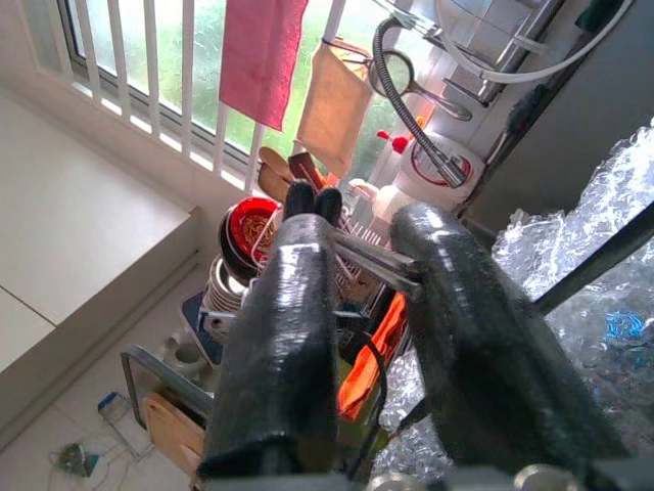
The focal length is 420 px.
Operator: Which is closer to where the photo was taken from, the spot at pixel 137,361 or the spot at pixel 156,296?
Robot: The spot at pixel 137,361.
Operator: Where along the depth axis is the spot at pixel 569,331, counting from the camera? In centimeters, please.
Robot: 12.6 centimeters.
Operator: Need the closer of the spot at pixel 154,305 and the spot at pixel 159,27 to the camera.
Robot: The spot at pixel 159,27.
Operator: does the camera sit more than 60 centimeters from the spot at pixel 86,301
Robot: Yes.
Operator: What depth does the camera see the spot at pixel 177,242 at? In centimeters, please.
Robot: 109.5 centimeters.
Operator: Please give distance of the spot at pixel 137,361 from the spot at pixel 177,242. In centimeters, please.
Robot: 53.2 centimeters.
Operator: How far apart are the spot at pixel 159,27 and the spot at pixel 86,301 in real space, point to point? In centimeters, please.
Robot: 62.7 centimeters.
